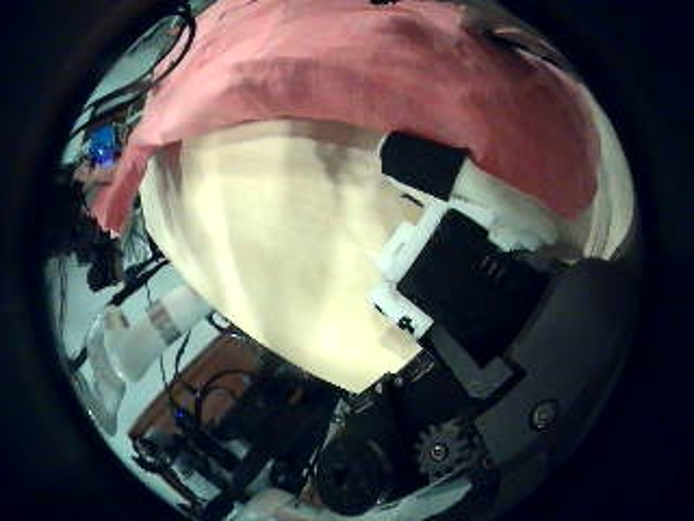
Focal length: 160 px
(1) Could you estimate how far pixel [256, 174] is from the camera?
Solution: 0.092 m
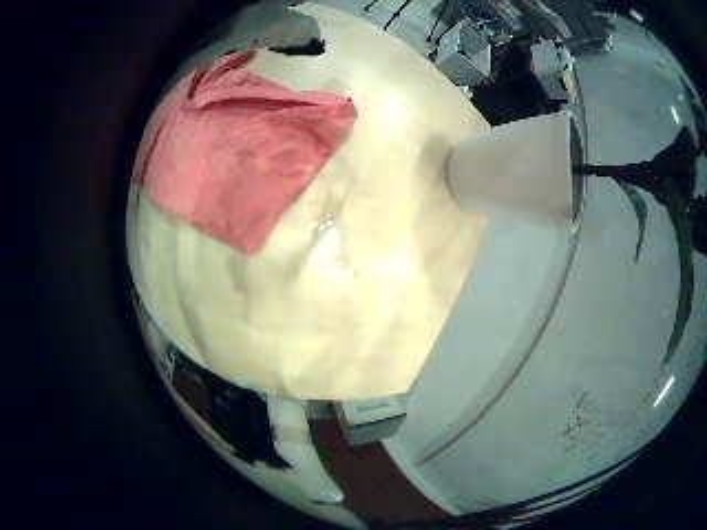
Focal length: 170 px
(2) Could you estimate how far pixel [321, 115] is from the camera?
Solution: 0.145 m
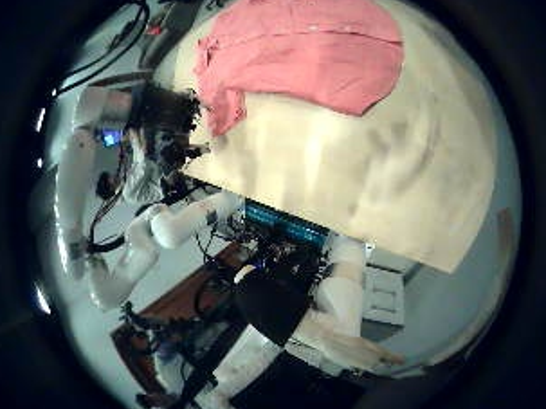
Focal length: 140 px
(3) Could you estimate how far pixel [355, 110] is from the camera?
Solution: 0.187 m
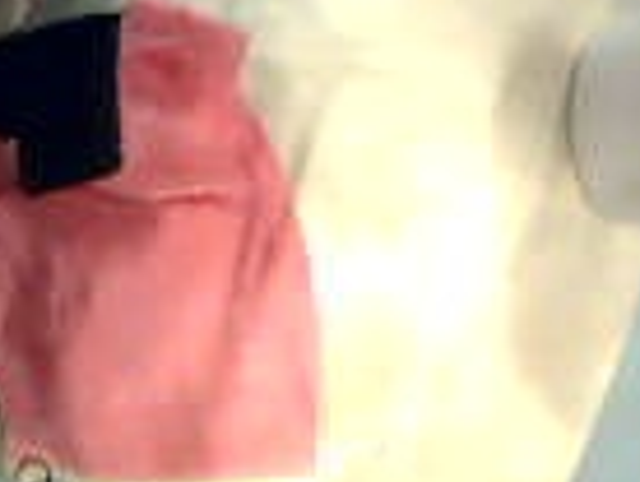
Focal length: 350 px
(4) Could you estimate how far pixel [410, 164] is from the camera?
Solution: 0.170 m
